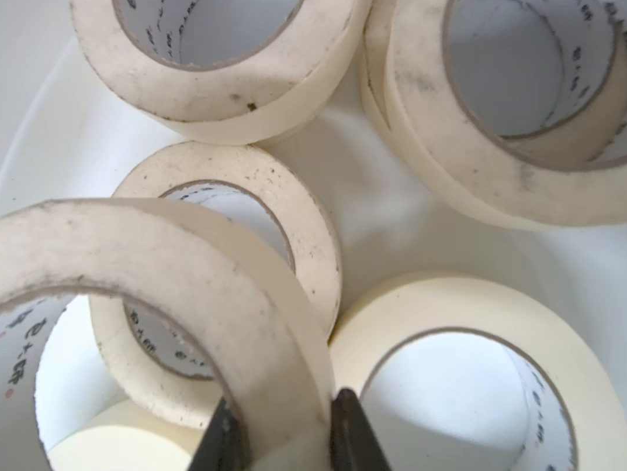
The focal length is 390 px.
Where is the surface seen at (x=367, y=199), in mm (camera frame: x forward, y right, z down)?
(201, 26, -18)

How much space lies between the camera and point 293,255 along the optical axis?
0.168 metres

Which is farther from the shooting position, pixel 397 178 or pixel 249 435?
pixel 397 178

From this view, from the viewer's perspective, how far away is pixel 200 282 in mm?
82

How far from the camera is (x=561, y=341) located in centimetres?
16.0

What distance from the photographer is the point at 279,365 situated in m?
0.082

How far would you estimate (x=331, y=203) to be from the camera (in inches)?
7.98

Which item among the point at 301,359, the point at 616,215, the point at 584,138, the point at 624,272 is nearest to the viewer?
the point at 301,359

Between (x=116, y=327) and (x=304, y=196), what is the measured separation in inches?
3.96

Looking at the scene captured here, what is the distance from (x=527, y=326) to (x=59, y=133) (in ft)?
0.750

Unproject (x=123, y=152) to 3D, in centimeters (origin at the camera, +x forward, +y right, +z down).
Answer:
(21.3, -10.8, -4.4)

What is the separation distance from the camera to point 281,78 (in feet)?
0.434

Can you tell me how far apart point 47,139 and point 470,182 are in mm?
195

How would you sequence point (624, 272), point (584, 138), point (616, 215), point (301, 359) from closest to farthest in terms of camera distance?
point (301, 359)
point (616, 215)
point (584, 138)
point (624, 272)

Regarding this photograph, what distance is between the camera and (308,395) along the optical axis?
0.082 meters

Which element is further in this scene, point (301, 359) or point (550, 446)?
point (550, 446)

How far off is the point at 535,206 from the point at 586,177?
0.017 metres

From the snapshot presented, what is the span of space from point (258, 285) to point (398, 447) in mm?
153

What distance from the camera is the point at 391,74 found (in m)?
0.131

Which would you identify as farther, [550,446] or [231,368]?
[550,446]

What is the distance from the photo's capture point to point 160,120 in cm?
14.0

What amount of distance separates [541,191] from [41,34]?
0.703ft

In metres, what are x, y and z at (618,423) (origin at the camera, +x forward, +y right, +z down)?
(0.158, 0.109, 0.062)
